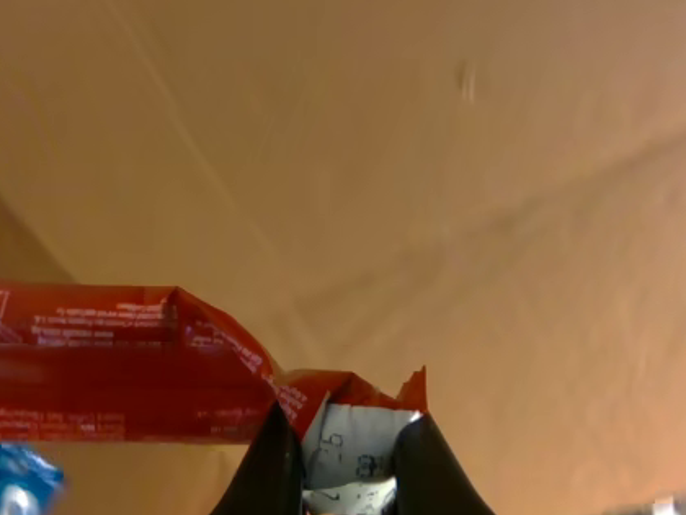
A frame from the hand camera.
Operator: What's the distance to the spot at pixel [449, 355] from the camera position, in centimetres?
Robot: 47.8 centimetres.
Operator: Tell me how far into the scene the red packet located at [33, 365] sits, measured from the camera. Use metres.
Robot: 0.089 metres.
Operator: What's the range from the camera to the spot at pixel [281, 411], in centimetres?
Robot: 8.7 centimetres.
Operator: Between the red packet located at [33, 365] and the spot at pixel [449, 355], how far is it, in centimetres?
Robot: 42.3 centimetres.
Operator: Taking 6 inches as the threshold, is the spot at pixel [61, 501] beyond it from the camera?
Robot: Yes.
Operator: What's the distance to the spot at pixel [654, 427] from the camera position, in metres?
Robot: 0.509 metres.
